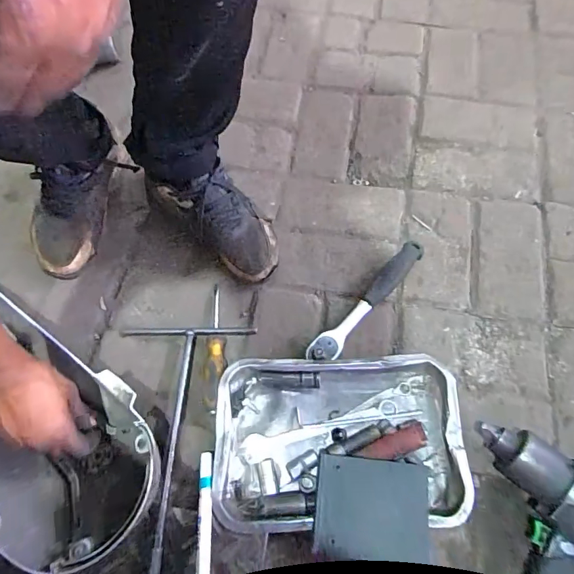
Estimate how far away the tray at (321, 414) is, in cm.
54.0
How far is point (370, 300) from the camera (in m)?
0.612
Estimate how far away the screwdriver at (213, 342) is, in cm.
60.7
